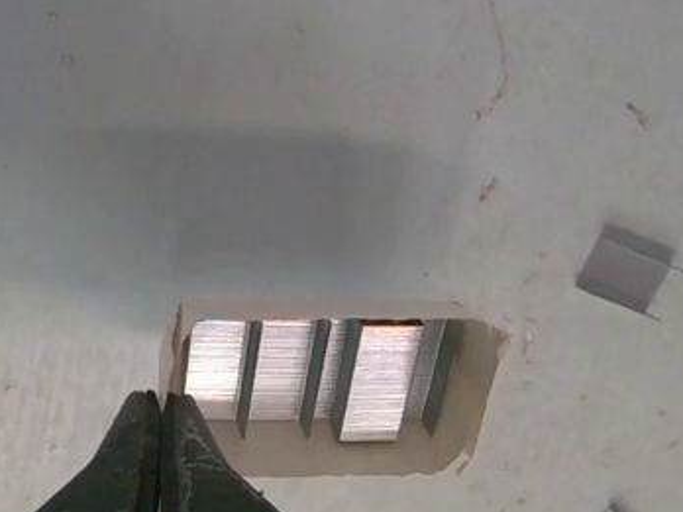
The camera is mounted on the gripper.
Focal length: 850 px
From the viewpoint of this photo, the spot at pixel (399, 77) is 181 mm away.
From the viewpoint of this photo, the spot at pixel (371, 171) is 184 mm away.
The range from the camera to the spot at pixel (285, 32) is 169 mm.
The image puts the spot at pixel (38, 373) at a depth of 168 mm.
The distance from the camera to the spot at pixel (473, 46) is 185 mm.
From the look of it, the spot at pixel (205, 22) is 163 mm from the camera.
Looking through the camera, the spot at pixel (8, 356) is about 165 mm away.
